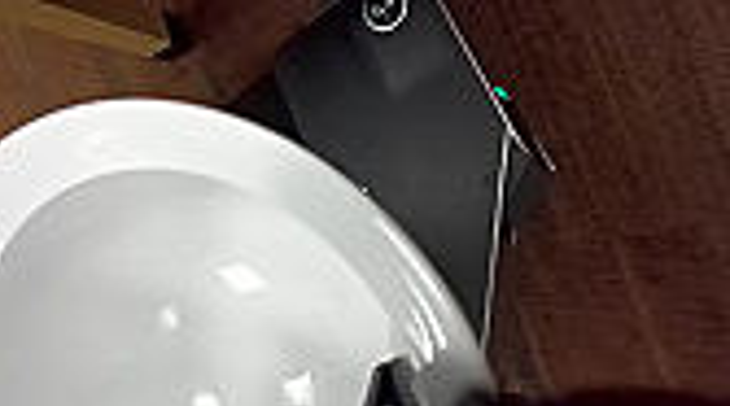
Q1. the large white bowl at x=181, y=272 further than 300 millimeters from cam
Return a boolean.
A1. False

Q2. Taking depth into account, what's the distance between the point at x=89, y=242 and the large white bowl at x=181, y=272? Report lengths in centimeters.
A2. Just about 4.2 centimeters.

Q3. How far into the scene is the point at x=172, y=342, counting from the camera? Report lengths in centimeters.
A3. The camera is 18.5 centimeters from the point at x=172, y=342.

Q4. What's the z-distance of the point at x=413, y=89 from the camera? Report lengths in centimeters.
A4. I'd say 43.0 centimeters.

